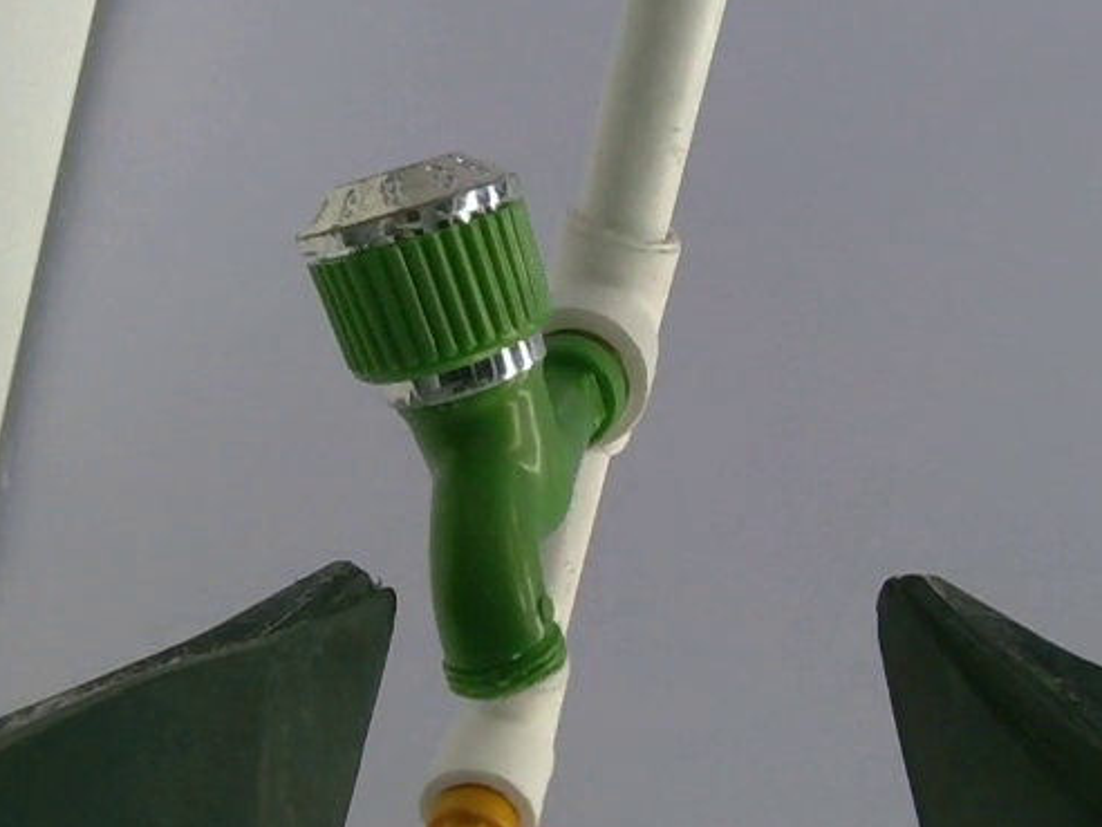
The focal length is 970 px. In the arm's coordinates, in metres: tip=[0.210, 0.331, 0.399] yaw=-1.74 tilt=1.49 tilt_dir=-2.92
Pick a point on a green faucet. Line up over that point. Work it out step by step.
Green faucet: pixel (422, 245)
Spot straight below the gripper: left of the image
Offset right in the image ≈ 0.035 m
Offset up in the image ≈ -0.019 m
Image right, in the arm's axes = (cos(yaw), sin(yaw)) = (cos(-1.74), sin(-1.74)) = (-0.168, -0.986)
Image up, in the arm's axes = (-sin(yaw), cos(yaw)) = (0.986, -0.168)
Move = offset right × image right + offset up × image up = 0.035 × (-0.168, -0.986) + (-0.019) × (0.986, -0.168) = (-0.025, -0.031) m
Target = tip + move = (0.210, 0.331) + (-0.025, -0.031) = (0.185, 0.300) m
Distance to move = √((-0.025)² + (-0.031)²) = 0.040 m
Lined up before moving (within 0.02 m)? 0.040 ≥ 0.02, so no
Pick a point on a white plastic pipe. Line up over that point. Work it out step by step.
White plastic pipe: pixel (612, 274)
Spot straight below the gripper: left of the image
Offset right in the image ≈ 0.006 m
Offset up in the image ≈ -0.114 m
Image right, in the arm's axes = (cos(yaw), sin(yaw)) = (cos(-1.74), sin(-1.74)) = (-0.168, -0.986)
Image up, in the arm's axes = (-sin(yaw), cos(yaw)) = (0.986, -0.168)
Move = offset right × image right + offset up × image up = 0.006 × (-0.168, -0.986) + (-0.114) × (0.986, -0.168) = (-0.113, 0.013) m
Target = tip + move = (0.210, 0.331) + (-0.113, 0.013) = (0.097, 0.344) m
Distance to move = √((-0.113)² + 0.013²) = 0.114 m
Lined up before moving (within 0.02 m)? 0.114 ≥ 0.02, so no
